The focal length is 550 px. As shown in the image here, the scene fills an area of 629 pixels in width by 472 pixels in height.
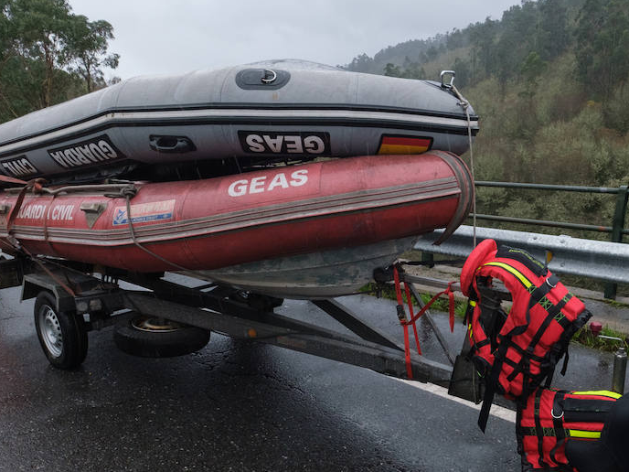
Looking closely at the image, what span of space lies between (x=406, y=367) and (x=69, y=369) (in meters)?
2.47

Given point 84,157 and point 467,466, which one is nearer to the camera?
point 467,466

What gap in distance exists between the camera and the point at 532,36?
52.6 meters

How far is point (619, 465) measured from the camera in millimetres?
1868

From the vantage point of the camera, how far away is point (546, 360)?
2067 millimetres

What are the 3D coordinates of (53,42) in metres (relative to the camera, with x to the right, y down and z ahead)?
(-10.99, -8.14, 25.31)

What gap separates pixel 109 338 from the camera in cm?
452

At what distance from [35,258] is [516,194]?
2376 centimetres

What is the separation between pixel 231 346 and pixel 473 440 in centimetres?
209

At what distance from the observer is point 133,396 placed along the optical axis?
3396mm

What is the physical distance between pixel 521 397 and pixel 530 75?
45.0 meters

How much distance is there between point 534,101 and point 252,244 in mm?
38491

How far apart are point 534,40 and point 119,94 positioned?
54.9m

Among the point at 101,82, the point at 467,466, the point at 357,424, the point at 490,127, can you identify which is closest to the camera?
the point at 467,466

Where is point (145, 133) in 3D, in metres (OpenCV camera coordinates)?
(-0.87, -0.53, 3.05)

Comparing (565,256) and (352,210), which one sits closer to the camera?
(352,210)

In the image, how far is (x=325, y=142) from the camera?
267cm

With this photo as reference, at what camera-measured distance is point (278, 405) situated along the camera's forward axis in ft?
10.4

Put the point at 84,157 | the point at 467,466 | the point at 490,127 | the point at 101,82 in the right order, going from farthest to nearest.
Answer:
1. the point at 490,127
2. the point at 101,82
3. the point at 84,157
4. the point at 467,466

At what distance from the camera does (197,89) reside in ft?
9.59

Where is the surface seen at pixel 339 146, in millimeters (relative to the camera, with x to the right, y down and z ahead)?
(133, -416, 2667)

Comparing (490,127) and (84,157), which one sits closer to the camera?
(84,157)

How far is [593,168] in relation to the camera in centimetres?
2303
